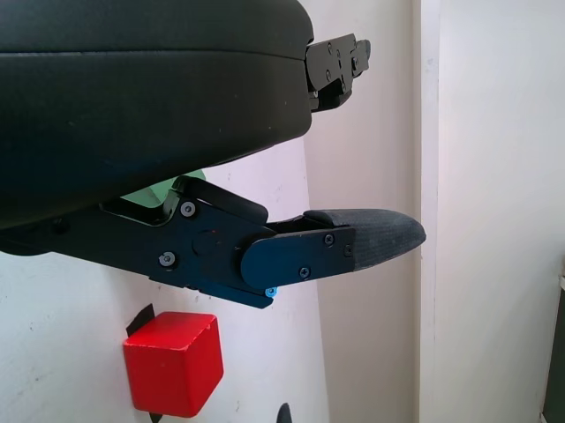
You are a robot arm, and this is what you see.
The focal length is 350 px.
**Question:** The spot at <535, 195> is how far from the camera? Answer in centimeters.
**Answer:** About 61.1 centimeters from the camera.

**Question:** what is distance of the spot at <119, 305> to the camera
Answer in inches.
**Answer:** About 8.0 inches from the camera.

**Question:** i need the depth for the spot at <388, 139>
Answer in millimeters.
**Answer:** 608 millimeters or so.

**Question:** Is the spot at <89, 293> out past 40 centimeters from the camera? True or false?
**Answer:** False

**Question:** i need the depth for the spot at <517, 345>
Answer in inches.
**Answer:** Around 27.6 inches.

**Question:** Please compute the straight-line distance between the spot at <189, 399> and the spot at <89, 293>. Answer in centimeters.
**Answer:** It's about 8.2 centimeters.

